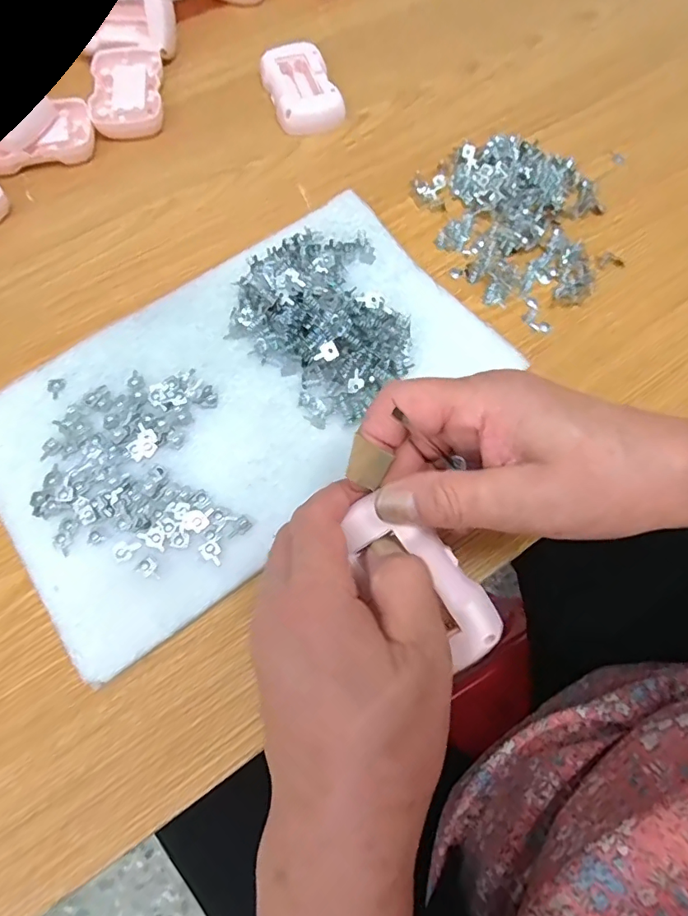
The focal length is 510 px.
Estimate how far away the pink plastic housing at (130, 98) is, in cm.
40.4
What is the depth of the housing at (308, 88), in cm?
40.7
